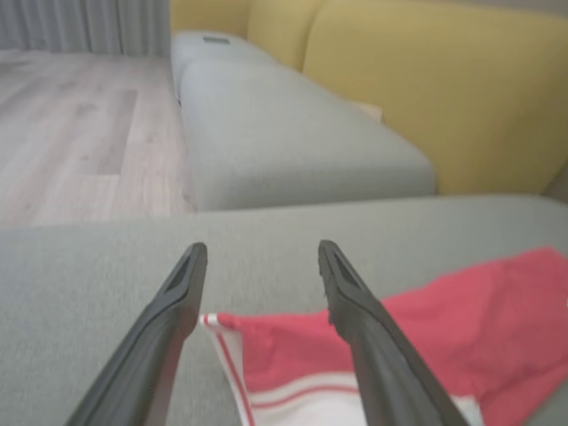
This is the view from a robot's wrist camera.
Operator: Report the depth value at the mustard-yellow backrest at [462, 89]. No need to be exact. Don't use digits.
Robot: seventy-three centimetres
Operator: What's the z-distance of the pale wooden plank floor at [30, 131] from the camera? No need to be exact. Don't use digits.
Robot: one hundred twenty-seven centimetres
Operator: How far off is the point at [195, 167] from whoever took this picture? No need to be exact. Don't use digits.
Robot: seventy-six centimetres
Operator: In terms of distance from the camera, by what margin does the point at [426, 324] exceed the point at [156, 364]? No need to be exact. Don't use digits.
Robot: eighteen centimetres
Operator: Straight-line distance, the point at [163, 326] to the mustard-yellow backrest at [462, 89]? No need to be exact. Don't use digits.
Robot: eighty-seven centimetres
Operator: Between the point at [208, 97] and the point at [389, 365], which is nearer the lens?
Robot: the point at [389, 365]
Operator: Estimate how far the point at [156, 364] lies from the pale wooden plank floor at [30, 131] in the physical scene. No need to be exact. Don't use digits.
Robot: one hundred seventy-four centimetres
